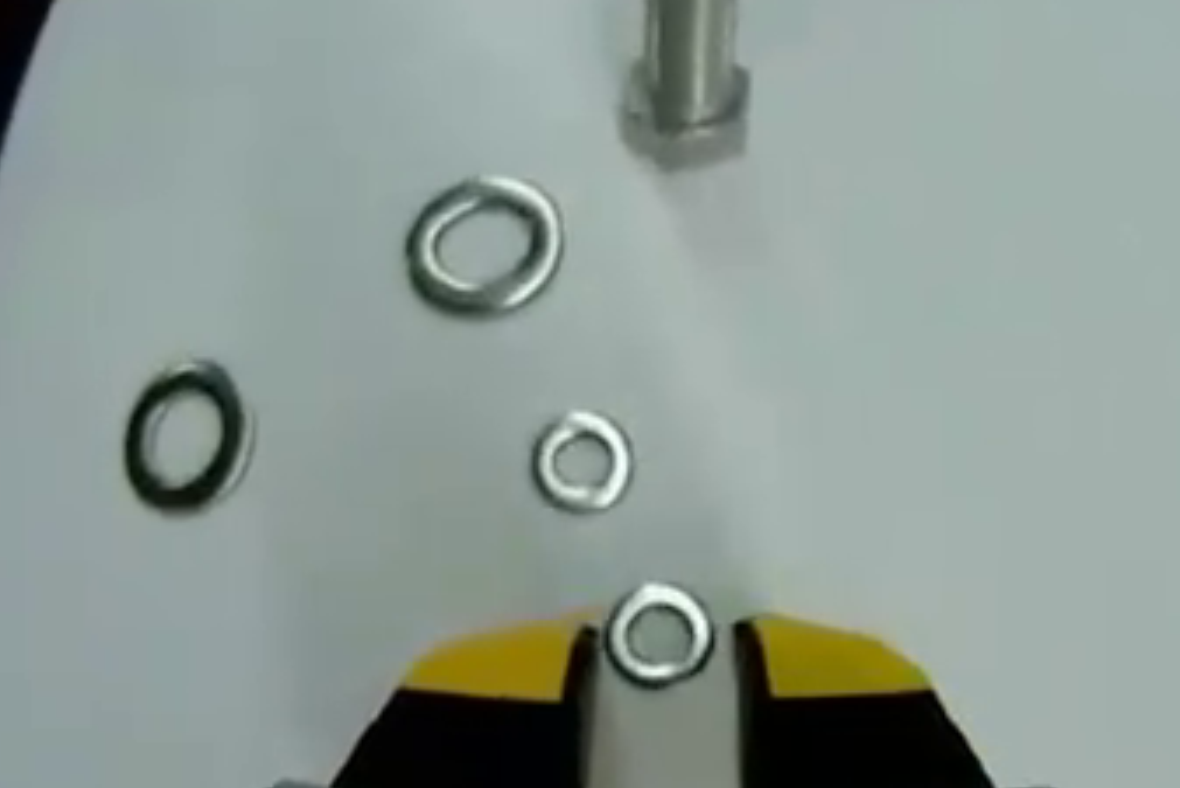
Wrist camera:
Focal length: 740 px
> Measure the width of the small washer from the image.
0.7 inches
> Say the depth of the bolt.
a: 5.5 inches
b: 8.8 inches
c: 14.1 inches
a
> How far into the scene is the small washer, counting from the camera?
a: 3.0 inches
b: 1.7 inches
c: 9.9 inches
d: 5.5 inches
d
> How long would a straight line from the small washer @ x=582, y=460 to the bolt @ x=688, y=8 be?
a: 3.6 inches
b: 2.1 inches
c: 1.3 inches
a
